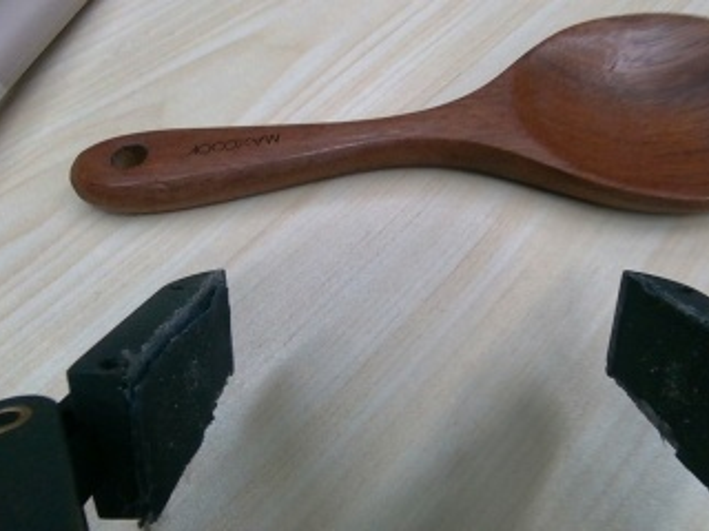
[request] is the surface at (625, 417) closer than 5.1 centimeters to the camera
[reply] no
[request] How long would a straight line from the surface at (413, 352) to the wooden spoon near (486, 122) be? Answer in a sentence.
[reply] As the crow flies, the surface at (413, 352) to the wooden spoon near (486, 122) is 6.8 centimeters.
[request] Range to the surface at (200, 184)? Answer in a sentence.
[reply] Measured from the camera, the surface at (200, 184) is 13.3 centimeters away.
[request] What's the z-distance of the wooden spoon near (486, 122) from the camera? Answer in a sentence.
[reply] The wooden spoon near (486, 122) sits 13.5 centimeters from the camera.
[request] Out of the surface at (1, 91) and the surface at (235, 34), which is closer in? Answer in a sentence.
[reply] Between the surface at (1, 91) and the surface at (235, 34), the lens is nearest to the surface at (1, 91).
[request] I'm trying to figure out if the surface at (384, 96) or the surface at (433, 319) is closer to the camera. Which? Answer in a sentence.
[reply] In the depth comparison of the surface at (384, 96) and the surface at (433, 319), the closer one is the surface at (433, 319).
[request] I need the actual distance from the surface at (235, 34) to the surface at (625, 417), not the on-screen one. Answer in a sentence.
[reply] Taking depth into account, the surface at (235, 34) and the surface at (625, 417) are 17.5 centimeters apart.
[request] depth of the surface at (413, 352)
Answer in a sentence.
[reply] The surface at (413, 352) sits 11.9 centimeters from the camera.
